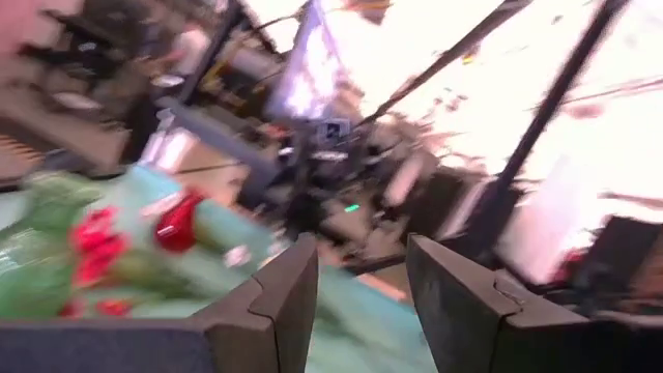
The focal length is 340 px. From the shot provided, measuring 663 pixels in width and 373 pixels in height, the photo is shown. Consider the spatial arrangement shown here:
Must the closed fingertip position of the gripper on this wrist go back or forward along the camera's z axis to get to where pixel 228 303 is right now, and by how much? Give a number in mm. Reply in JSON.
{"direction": "back", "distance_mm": 47}

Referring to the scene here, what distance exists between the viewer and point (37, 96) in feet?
11.75

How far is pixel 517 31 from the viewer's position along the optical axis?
3560 millimetres

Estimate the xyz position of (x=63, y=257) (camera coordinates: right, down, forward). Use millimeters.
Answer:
(-225, 57, 276)

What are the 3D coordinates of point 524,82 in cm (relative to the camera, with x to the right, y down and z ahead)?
(212.9, -119.9, 372.6)

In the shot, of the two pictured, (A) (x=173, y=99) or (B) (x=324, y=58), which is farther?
(B) (x=324, y=58)

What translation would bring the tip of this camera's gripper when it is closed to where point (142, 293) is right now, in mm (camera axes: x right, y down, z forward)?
(-240, 106, 288)

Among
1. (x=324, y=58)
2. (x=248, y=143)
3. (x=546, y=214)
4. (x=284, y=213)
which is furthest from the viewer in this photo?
(x=546, y=214)

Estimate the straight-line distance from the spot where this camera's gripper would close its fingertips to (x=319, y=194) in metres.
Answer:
0.60

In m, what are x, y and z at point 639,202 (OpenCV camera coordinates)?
(2.951, 0.127, 3.209)

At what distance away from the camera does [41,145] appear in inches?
105.18

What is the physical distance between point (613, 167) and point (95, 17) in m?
5.76

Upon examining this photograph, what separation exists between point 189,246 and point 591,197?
164.45 inches

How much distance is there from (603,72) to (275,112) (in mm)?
3843

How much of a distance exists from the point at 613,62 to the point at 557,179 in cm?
125.8

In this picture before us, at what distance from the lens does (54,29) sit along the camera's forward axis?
3655mm

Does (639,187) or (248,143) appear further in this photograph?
(639,187)

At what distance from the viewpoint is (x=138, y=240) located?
500 mm

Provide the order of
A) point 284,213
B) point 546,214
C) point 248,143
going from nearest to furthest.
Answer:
point 284,213 < point 248,143 < point 546,214

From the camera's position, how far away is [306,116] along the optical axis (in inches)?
52.77

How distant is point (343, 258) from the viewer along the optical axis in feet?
3.21

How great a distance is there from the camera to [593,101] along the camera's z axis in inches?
135.35

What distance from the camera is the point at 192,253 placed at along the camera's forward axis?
1.801 ft

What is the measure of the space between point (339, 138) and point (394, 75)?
3419 millimetres

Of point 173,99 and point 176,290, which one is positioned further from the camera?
point 173,99

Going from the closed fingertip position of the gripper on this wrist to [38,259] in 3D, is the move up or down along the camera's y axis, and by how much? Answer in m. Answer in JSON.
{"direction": "down", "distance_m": 0.036}

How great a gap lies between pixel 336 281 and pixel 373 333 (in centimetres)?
15.9
